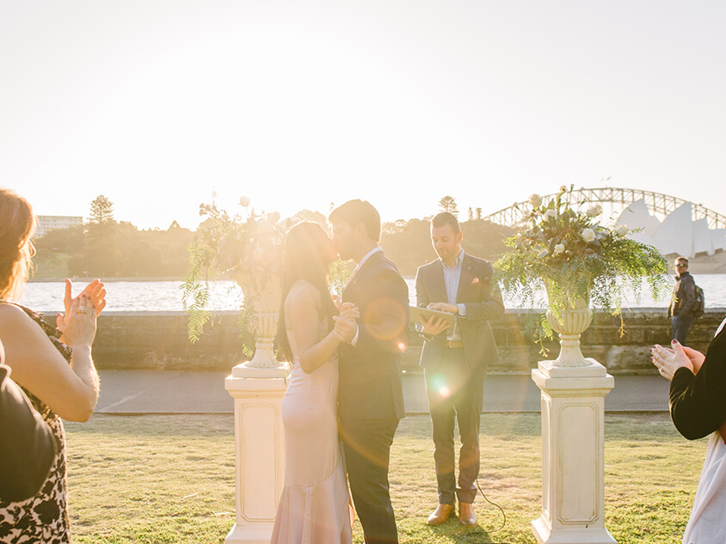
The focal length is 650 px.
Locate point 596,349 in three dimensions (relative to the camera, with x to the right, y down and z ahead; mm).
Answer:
(3436, 1143, 9652)

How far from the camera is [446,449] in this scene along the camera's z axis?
14.1 feet

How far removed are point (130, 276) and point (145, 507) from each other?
128 feet

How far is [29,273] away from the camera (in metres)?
2.07

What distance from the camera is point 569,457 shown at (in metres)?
3.72

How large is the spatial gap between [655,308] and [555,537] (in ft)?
26.8

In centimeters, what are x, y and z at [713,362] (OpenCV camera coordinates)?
(110, 28, 206)

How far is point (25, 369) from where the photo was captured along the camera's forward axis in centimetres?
171

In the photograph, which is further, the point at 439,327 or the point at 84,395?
the point at 439,327

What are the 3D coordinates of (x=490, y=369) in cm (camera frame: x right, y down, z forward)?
(193, 147, 987)

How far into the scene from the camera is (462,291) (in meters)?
4.65

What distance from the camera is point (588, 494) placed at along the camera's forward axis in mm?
3722

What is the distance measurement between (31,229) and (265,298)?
75.1 inches

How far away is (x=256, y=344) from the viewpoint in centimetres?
388

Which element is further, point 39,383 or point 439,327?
point 439,327

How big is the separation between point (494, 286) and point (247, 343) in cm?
173

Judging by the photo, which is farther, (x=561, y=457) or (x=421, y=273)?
(x=421, y=273)

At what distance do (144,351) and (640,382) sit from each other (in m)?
7.51

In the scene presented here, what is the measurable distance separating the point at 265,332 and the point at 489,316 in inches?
66.7

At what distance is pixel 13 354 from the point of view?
5.58ft

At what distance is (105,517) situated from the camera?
4234mm

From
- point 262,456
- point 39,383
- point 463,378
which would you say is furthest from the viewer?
point 463,378

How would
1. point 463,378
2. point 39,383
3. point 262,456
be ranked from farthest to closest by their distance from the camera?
1. point 463,378
2. point 262,456
3. point 39,383
